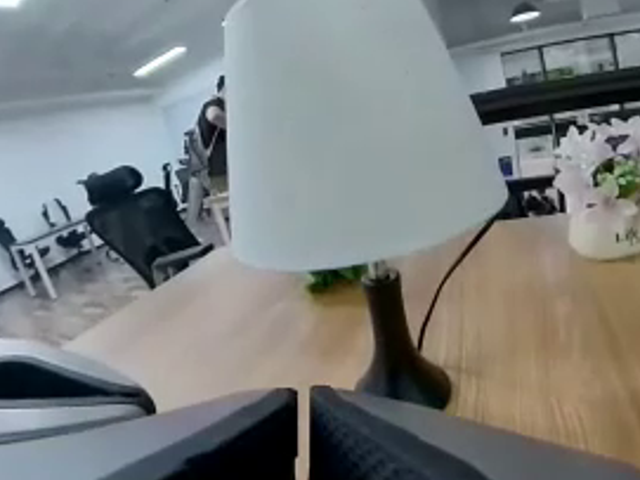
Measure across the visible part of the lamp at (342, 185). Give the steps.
True size ≈ 17.7 cm
Edges: (230, 190), (501, 180)
Size in the image = √((501 - 230)² + (190 - 180)²) = 271 px
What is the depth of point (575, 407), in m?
0.254
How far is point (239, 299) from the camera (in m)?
0.702
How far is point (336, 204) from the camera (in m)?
0.195
